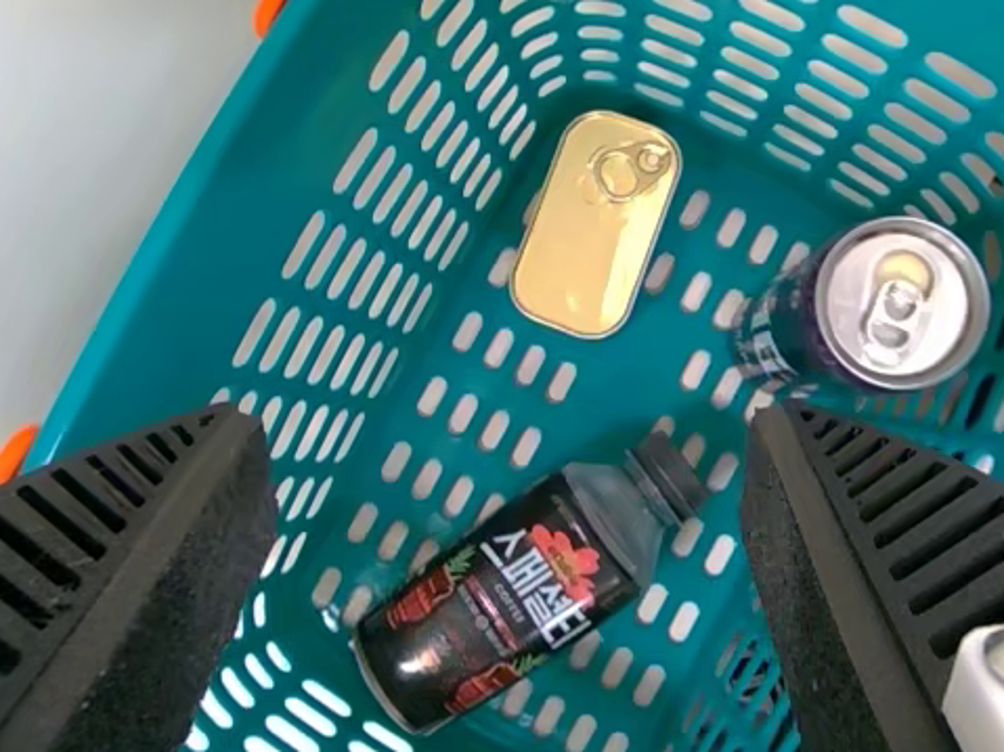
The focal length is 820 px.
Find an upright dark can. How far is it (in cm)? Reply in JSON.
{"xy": [898, 306], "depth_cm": 25.7}
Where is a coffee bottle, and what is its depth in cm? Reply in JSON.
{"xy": [508, 595], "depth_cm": 33.7}
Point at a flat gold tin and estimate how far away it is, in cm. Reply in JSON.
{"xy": [598, 223], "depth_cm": 36.6}
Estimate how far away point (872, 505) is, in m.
0.10
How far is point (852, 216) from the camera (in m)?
0.40
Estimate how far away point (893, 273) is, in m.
0.26
